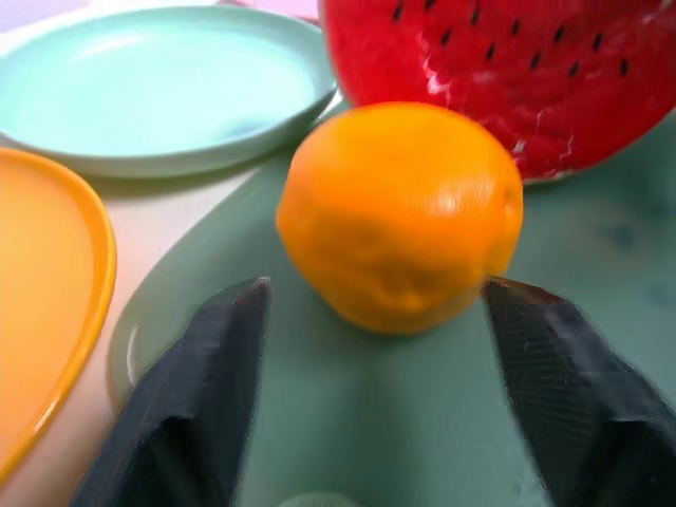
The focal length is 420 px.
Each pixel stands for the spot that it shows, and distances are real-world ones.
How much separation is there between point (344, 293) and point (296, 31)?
23.9 cm

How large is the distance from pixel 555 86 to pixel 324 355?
5.41 inches

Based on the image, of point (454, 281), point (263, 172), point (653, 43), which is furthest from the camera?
point (263, 172)

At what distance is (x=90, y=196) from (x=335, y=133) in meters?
0.108

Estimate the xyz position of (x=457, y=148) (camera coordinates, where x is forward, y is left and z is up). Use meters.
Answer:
(0.106, -0.031, 0.027)

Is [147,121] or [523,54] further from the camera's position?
[147,121]

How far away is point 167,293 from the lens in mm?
151

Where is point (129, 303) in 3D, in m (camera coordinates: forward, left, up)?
(0.149, 0.075, -0.017)

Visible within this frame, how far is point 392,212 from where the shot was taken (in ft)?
0.316

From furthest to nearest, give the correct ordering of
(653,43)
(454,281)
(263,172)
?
(263,172)
(653,43)
(454,281)

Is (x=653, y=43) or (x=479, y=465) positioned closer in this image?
(x=479, y=465)

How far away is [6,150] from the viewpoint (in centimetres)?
17.8

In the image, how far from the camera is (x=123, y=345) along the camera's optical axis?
0.136 meters

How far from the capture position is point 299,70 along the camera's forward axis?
272 mm

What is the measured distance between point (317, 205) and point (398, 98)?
0.282 feet

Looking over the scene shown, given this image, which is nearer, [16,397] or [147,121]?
[16,397]

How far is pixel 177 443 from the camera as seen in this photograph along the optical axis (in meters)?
0.060

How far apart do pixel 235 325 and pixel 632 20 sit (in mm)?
175

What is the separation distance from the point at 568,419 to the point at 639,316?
9.9cm

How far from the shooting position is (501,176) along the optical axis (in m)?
0.105

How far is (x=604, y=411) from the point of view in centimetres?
6.1

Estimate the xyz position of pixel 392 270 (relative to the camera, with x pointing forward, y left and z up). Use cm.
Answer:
(10.0, -1.3, -0.4)

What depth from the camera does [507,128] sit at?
0.559 ft
